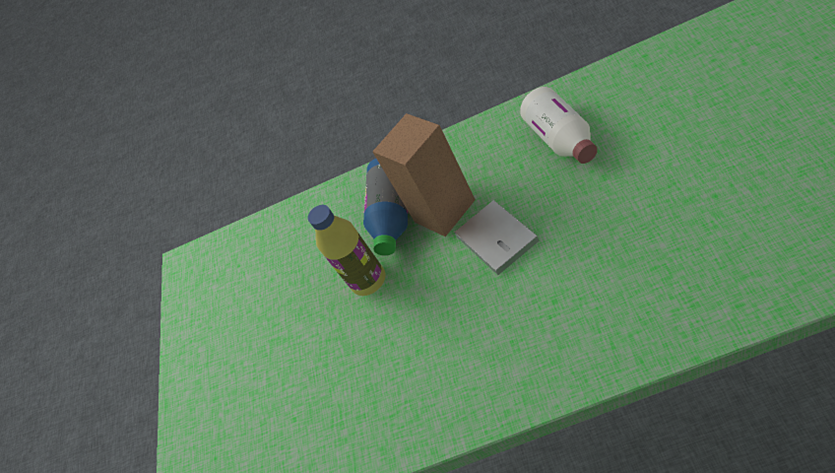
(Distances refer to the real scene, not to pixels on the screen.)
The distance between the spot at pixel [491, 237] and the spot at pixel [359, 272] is 0.18 m.
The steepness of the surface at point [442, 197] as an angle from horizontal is 90°.
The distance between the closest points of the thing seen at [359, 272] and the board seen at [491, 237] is 0.11 m.
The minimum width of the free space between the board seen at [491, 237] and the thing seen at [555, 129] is 0.10 m.
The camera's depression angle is 48°.
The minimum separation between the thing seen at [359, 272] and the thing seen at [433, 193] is 0.08 m.
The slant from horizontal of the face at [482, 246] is 0°.
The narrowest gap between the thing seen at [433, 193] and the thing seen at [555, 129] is 0.12 m.
